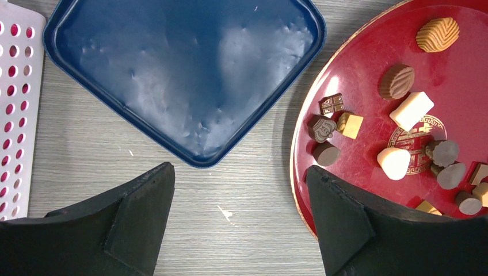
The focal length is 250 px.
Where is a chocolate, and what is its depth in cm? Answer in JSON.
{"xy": [399, 77], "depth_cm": 23.6}
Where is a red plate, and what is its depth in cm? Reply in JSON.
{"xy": [451, 70], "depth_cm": 25.4}
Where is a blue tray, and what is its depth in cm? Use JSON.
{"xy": [190, 63], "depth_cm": 22.9}
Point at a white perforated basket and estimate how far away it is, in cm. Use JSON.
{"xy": [22, 23], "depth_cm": 18.3}
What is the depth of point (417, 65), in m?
0.249
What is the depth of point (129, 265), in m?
0.091
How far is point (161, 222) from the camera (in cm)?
12.6
